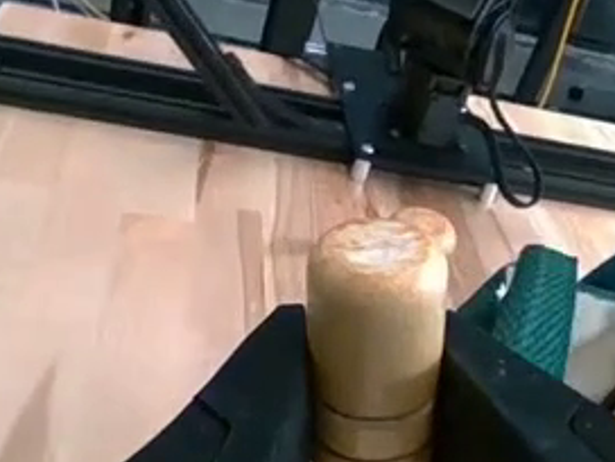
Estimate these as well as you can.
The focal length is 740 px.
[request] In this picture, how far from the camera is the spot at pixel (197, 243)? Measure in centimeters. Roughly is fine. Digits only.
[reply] 45
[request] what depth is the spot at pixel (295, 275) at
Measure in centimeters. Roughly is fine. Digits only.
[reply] 45
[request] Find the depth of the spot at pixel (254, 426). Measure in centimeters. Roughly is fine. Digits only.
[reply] 7
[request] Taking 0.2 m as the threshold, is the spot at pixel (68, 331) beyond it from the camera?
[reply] Yes.
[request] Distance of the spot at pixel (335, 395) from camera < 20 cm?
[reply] Yes.
